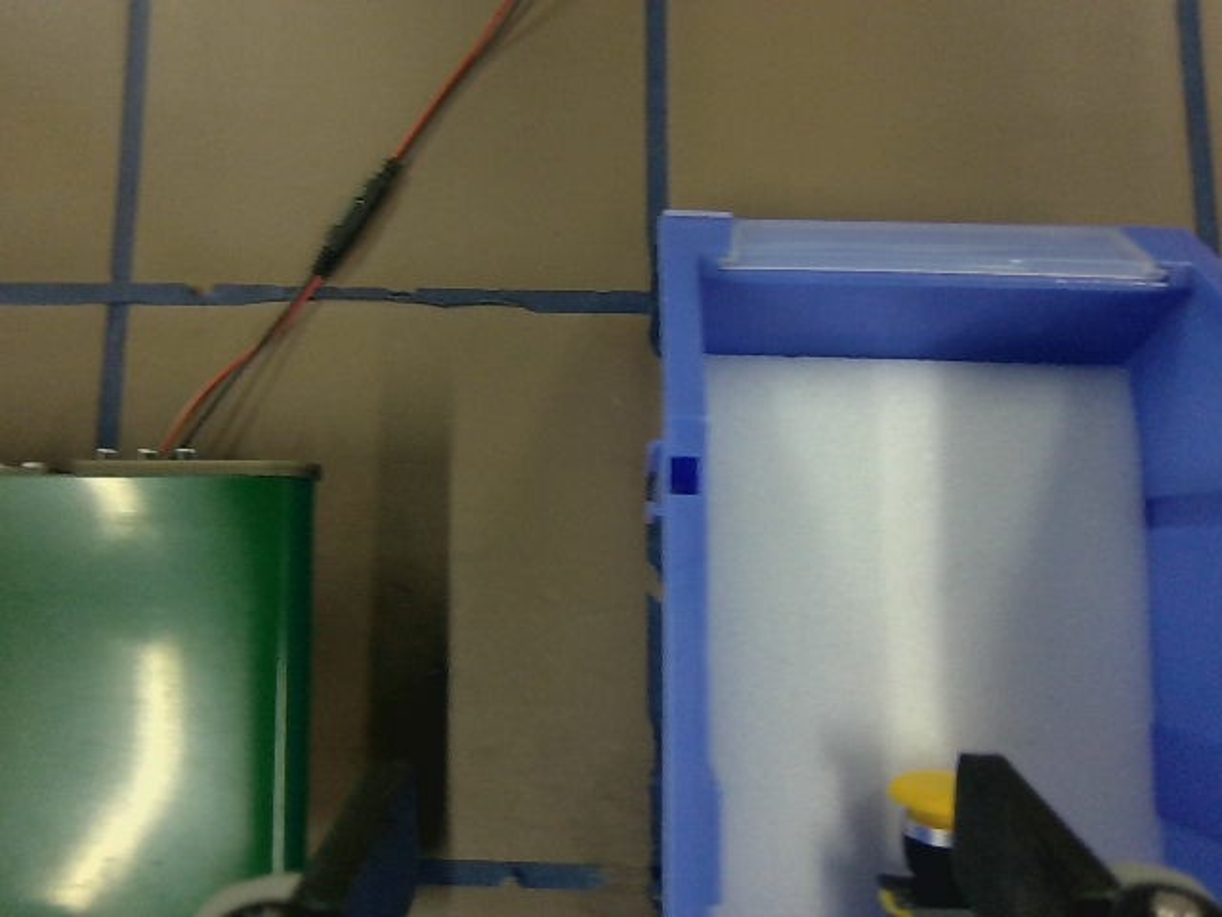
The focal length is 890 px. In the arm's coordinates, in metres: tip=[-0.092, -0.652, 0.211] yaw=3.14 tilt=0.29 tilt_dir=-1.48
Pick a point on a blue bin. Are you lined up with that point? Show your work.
Blue bin: pixel (760, 287)
Spot straight below the gripper: (670, 728)
Gap right in the image ≈ 0.039 m
Gap up in the image ≈ 0.144 m
Image right, in the arm's axes = (cos(yaw), sin(yaw)) = (cos(3.14), sin(3.14)) = (-1.000, 0.002)
Image up, in the arm's axes = (-sin(yaw), cos(yaw)) = (-0.002, -1.000)
Move = gap right × image right + gap up × image up = 0.039 × (-1.000, 0.002) + 0.144 × (-0.002, -1.000) = (-0.039, -0.144) m
New position = tip + move = (-0.092, -0.652) + (-0.039, -0.144) = (-0.131, -0.796) m
Length of the move = √((-0.039)² + (-0.144)²) = 0.149 m
Lined up (within 0.02 m)? 0.149 ≥ 0.02, so no
